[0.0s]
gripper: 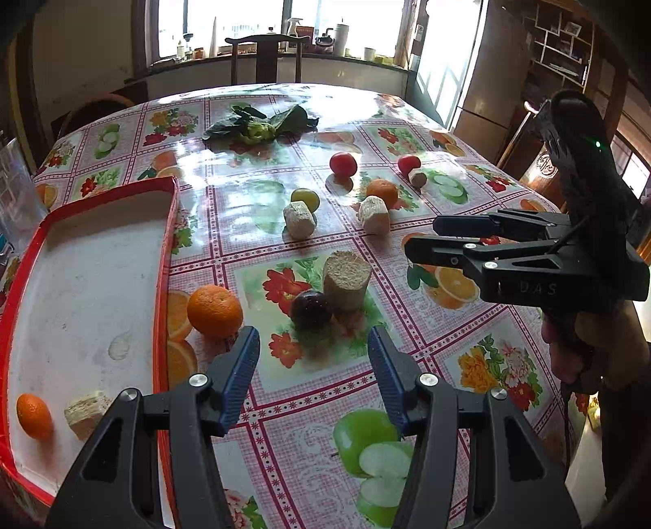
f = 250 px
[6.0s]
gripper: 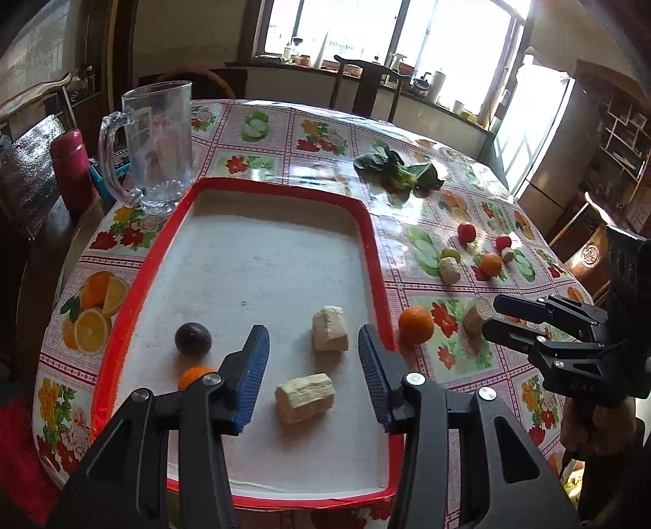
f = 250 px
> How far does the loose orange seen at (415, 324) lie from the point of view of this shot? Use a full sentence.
The camera is 195 millimetres from the loose orange seen at (415, 324).
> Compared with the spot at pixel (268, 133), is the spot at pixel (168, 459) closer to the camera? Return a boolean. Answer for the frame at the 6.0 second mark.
True
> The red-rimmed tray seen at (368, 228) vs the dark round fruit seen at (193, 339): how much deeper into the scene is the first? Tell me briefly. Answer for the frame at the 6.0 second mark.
Depth difference is 114 millimetres.
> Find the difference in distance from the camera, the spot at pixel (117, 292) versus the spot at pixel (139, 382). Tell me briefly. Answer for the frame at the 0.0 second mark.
Estimated 38 millimetres.
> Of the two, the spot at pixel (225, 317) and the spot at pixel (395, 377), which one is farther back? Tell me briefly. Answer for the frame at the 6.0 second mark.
The spot at pixel (225, 317), I'd say.
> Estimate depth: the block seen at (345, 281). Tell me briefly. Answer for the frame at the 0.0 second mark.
The block seen at (345, 281) sits about 162 millimetres away.
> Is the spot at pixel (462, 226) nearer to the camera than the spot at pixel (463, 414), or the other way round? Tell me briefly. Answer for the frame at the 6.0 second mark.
The spot at pixel (463, 414) is closer to the camera.
